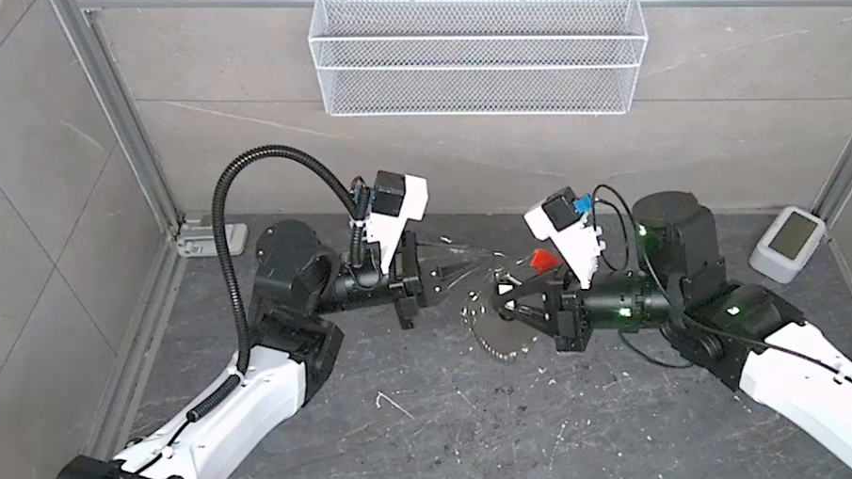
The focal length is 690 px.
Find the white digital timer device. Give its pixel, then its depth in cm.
(781, 254), 112.4 cm
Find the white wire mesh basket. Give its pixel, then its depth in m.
(368, 59), 0.963 m
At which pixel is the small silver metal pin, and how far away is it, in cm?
(380, 394), 100.2 cm
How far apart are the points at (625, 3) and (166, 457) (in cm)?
79.9
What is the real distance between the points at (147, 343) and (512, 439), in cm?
59.4
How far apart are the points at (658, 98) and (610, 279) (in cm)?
54.0
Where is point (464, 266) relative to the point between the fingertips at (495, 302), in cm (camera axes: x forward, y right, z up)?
-2.5, -3.3, 3.7
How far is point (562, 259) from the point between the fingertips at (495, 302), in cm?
10.4
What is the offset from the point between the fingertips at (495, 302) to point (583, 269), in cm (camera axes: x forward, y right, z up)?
-6.9, 8.0, 3.4
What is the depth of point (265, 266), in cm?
60.1
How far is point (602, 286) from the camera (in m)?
0.652
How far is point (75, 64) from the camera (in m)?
0.991
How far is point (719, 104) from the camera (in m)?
1.096
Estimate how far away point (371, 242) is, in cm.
65.4
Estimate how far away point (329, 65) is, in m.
0.899
